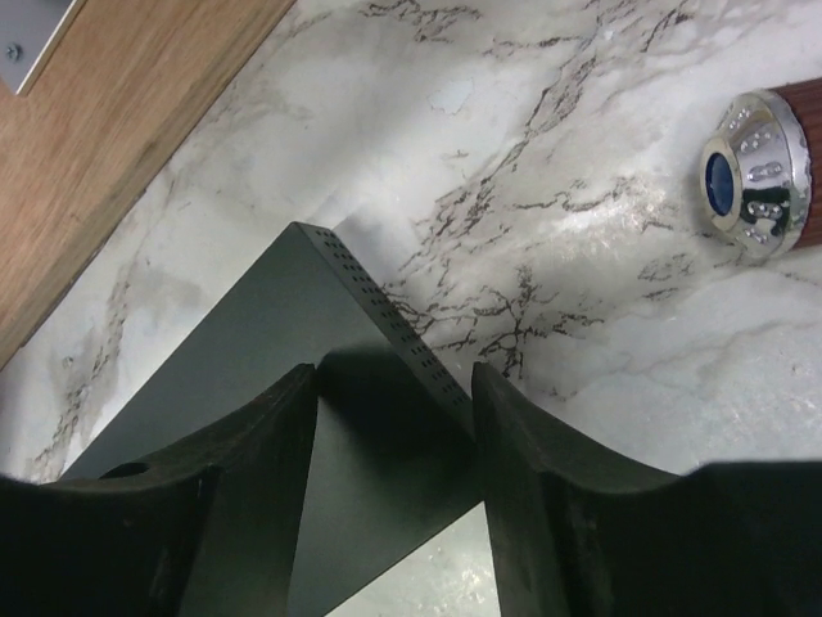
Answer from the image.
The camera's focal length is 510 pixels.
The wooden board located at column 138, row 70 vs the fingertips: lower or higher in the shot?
Higher.
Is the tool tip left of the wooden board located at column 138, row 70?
no
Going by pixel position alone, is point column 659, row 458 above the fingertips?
No.
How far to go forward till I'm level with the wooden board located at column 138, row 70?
Approx. 11.0 cm.
